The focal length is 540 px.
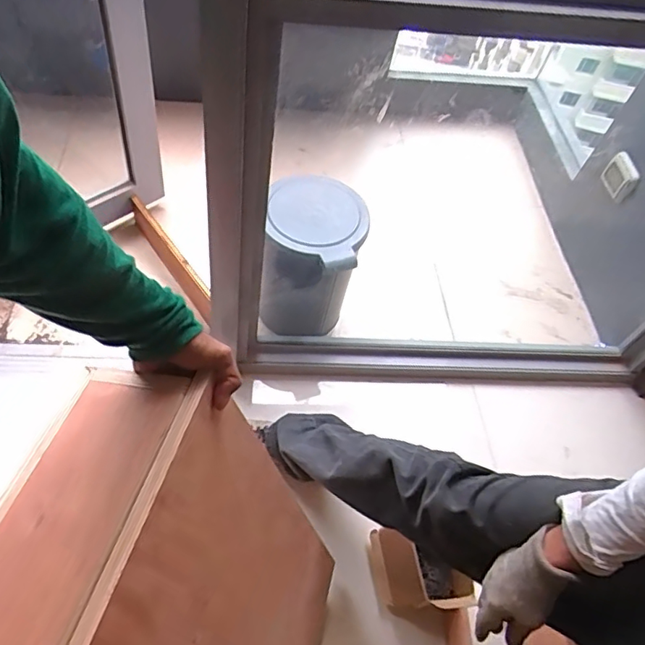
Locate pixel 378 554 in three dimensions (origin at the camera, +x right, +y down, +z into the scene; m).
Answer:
(0.105, 0.448, 1.069)

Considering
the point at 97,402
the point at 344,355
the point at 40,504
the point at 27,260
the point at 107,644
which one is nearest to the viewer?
the point at 27,260

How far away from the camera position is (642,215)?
116.8 centimetres

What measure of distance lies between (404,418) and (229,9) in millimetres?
1143

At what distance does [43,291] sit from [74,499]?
0.206 meters

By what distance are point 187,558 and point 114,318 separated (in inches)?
9.92

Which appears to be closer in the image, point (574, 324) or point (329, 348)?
point (329, 348)

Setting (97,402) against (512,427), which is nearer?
(97,402)

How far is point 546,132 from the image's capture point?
1788 millimetres

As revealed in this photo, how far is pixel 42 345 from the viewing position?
4.142ft

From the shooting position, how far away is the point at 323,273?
1150 mm

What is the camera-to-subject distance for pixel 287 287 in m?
1.251

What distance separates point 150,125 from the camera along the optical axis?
55.80 inches

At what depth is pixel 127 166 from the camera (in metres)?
1.441

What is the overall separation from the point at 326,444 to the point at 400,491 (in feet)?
0.722

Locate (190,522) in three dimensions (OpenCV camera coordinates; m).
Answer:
(-0.133, 0.200, 0.537)

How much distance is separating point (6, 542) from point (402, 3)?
28.42 inches

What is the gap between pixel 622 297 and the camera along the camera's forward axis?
139.7 centimetres

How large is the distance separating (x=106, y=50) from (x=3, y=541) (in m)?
1.102

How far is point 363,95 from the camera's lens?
0.755 meters

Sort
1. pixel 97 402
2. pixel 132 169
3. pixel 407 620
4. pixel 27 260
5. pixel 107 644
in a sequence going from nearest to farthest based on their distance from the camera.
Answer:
pixel 27 260 → pixel 107 644 → pixel 97 402 → pixel 407 620 → pixel 132 169

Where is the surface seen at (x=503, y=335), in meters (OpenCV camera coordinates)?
(0.481, 0.033, 1.490)

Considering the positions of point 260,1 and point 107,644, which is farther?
point 260,1
